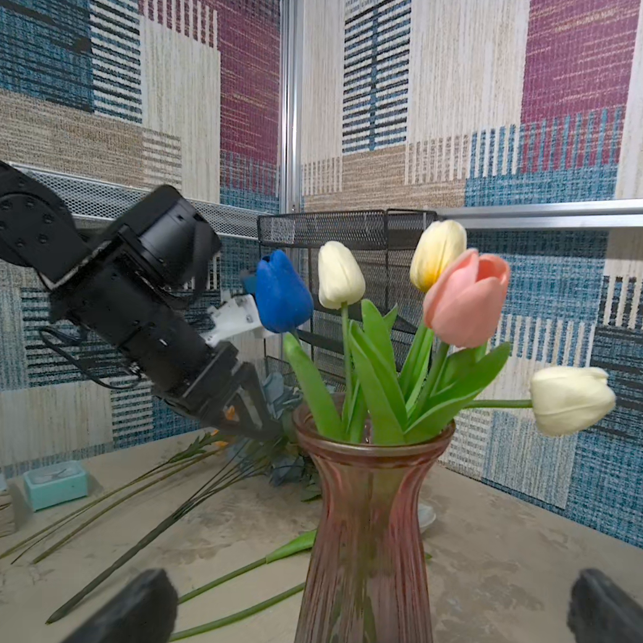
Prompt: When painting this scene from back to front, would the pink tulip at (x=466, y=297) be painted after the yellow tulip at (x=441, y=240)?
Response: yes

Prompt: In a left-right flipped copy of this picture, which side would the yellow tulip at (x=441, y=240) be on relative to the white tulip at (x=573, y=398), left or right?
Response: right

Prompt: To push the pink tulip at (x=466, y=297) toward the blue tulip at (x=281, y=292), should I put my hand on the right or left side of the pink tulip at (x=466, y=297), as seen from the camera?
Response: right

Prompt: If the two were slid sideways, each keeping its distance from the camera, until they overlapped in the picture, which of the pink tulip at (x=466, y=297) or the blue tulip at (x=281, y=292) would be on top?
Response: the pink tulip

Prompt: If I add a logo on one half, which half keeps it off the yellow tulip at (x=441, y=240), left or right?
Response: left

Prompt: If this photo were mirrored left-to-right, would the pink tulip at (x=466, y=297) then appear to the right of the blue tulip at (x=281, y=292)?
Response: no

